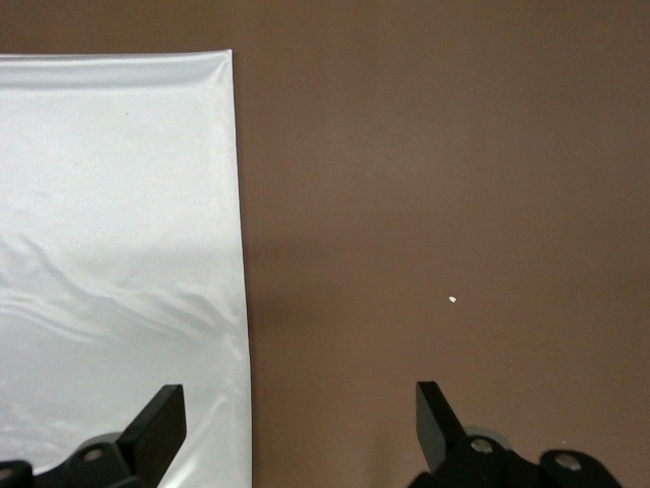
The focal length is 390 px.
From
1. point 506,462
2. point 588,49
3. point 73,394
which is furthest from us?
point 73,394

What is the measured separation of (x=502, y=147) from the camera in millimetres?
541

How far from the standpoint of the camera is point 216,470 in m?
0.60

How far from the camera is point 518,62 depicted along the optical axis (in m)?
0.53

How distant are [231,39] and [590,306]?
633mm

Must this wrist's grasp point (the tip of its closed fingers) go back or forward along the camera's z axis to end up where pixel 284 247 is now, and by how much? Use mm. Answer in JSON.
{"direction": "forward", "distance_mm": 392}

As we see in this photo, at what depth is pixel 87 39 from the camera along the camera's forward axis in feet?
1.69

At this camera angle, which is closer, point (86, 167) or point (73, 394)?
point (86, 167)

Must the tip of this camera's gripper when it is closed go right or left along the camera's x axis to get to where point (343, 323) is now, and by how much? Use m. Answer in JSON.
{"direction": "right", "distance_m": 0.034}

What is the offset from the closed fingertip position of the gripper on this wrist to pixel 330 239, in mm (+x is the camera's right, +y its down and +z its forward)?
(15, -69, 391)

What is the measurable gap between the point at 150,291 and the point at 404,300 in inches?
14.35

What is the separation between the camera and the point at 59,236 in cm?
54.8

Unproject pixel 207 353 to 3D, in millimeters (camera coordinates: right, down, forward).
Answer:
(-175, 157, 572)

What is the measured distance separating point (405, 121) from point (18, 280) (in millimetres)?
589

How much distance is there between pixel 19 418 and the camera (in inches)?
22.82

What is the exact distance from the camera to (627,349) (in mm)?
582

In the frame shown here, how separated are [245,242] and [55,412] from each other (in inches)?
15.15

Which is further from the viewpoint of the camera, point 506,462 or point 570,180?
point 570,180

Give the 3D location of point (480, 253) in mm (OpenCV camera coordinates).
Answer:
(219, 11, 560)

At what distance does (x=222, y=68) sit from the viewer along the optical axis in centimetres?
52.2

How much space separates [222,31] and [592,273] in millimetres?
619

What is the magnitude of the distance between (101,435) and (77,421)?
0.132ft

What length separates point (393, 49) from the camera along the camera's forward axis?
523mm

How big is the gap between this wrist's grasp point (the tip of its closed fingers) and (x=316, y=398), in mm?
454

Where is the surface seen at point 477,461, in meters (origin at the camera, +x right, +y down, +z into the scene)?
(0.038, 0.054, 0.098)

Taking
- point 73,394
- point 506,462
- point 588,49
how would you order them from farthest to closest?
point 73,394 > point 588,49 > point 506,462

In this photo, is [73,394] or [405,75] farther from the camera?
[73,394]
